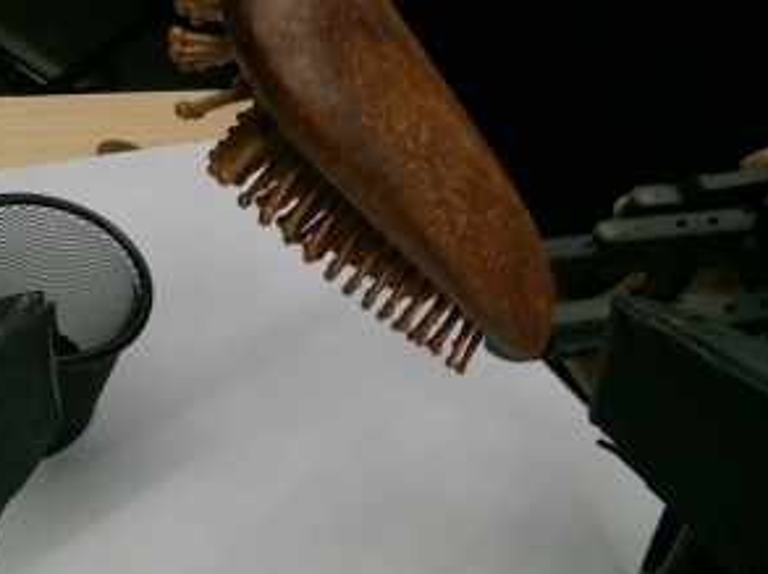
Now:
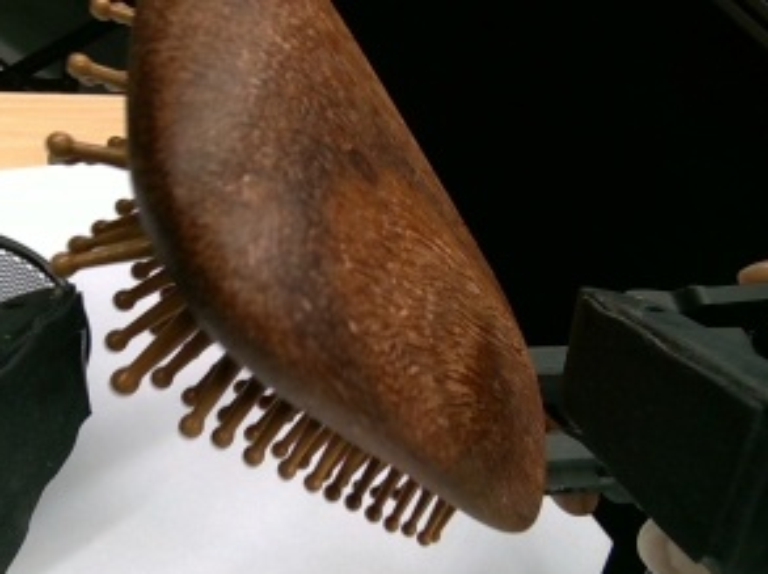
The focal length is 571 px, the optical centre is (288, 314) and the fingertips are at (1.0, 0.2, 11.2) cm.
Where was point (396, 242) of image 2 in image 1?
[395, 82]
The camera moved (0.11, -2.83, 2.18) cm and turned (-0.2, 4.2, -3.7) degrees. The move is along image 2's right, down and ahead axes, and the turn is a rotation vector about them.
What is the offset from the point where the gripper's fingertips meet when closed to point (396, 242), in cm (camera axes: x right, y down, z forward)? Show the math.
In image 1: (395, 82)
Lens distortion: small
Corrected for the turn = (395, 82) rotated by (0.2, -4.2, 3.7) degrees = (367, 88)
Parallax in y = 88 − 242 = -154 px
Pixels from centre = 88 − 314 = -226 px
Depth = (focal length × move down − pixels from centre × move ahead) / parallax = (571 × (-2.83) − (-226) × 2.18) / (-154) = (-1615.93 − (-492.68)) / (-154) = -1123.25 / (-154) = 7.3 cm
Right of the camera = (x − centre x) × depth / focal length = (396 − 288) × 7.3 / 571 = 1.4 cm
Down from the camera = (y − centre y) × depth / focal length = (242 − 314) × 7.3 / 571 = -0.9 cm
From the fingertips = (right, down, depth) − fingertips = (1.4, -0.9, 7.3) − (1.0, 0.2, 11.2) = (0.4, -1.1, -3.9) cm
Is that point where the fingertips would close? no
